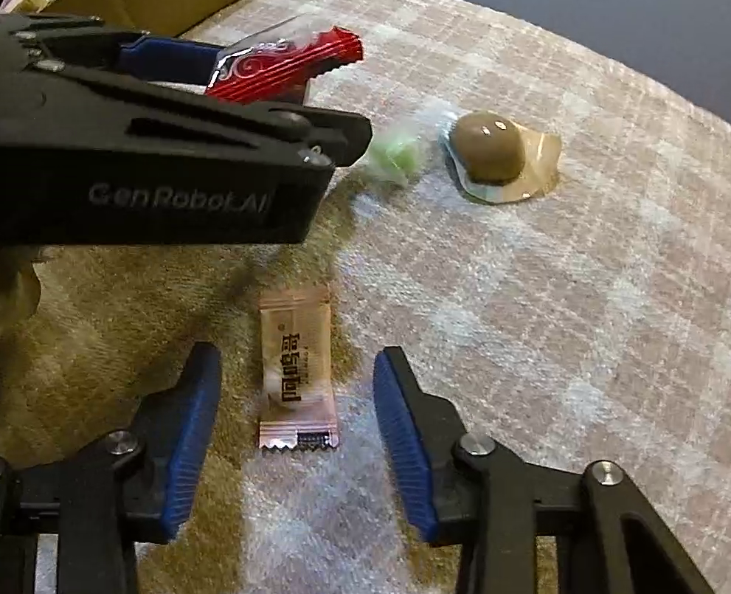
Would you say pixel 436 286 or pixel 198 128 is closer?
pixel 198 128

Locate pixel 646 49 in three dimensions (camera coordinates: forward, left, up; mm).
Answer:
(474, -409, 318)

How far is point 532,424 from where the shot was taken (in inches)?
4.86

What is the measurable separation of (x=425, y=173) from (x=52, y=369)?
15.4 centimetres

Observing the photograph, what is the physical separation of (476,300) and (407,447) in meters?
0.065

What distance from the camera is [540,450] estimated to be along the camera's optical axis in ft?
0.394

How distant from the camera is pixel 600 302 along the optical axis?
0.447 feet

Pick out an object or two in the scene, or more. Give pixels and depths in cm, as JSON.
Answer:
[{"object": "small pink sachet", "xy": [296, 367], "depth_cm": 13.0}, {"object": "checked tablecloth", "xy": [622, 293], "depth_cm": 13.7}, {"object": "small green sweet", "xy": [393, 156], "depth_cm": 15.5}]

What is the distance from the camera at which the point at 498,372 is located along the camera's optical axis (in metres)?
0.131

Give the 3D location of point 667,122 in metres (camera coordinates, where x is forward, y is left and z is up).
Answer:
(0.164, -0.143, 0.072)

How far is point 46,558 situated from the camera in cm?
10.4

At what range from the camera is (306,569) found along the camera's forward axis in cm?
11.0

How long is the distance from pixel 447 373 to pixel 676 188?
0.124 meters

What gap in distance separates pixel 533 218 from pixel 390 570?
0.120 metres

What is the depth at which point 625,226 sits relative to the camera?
0.146 metres

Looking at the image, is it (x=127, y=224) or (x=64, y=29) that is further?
(x=64, y=29)

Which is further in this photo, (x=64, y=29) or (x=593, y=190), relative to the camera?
(x=593, y=190)

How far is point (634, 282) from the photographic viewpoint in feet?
0.451
